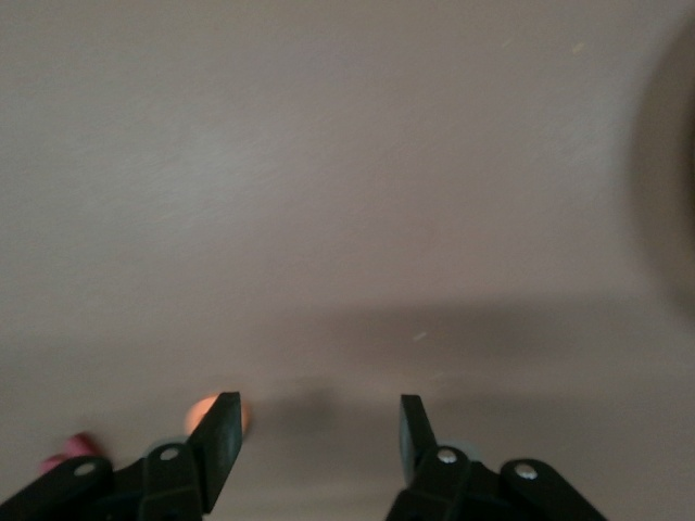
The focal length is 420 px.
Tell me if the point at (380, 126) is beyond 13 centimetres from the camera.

Yes.

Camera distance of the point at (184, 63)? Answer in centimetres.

About 20.2 centimetres from the camera.

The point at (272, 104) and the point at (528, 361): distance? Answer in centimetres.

Straight line: 17.7 centimetres.

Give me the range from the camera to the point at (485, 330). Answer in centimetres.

That's 20.5 centimetres.

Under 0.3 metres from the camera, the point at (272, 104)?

Yes.

